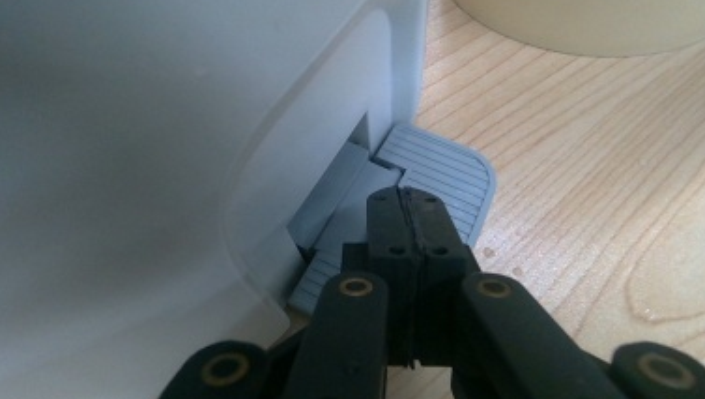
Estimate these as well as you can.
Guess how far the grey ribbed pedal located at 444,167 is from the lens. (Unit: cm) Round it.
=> 13 cm
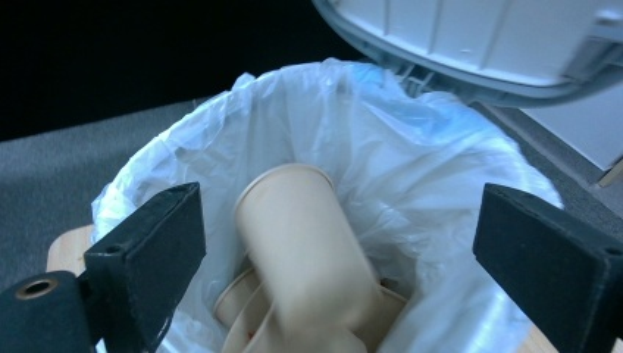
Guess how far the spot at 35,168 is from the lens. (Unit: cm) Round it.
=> 135 cm
